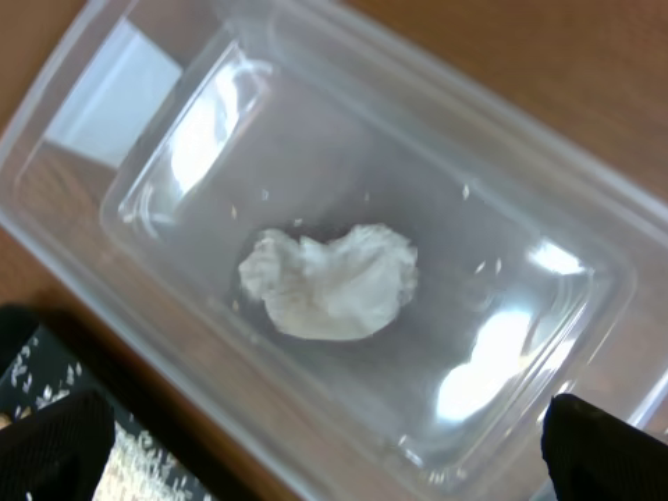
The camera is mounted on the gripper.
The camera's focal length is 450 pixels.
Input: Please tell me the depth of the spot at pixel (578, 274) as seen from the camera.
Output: 27.5 centimetres.
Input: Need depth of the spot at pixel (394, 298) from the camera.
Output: 29.4 centimetres.
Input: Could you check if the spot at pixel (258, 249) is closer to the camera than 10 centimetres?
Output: No.
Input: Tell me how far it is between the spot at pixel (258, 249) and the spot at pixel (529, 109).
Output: 20.1 centimetres.
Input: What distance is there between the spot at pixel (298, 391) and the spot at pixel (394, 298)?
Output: 9.0 centimetres.
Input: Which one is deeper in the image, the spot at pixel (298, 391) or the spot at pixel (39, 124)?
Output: The spot at pixel (298, 391).
